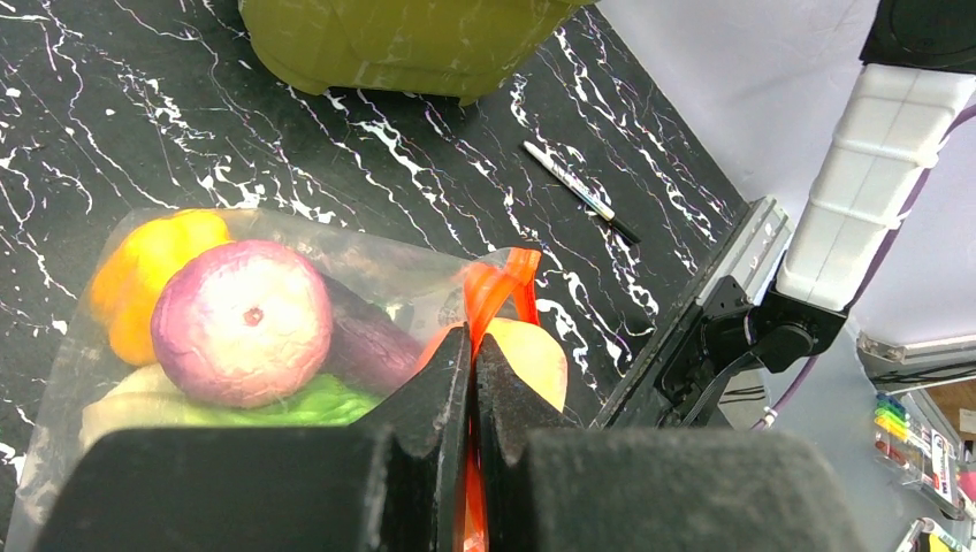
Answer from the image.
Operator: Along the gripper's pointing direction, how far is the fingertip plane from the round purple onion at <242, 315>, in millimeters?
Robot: 46 millimeters in the pointing direction.
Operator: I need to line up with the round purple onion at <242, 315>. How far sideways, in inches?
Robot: Something like 4.0 inches left.
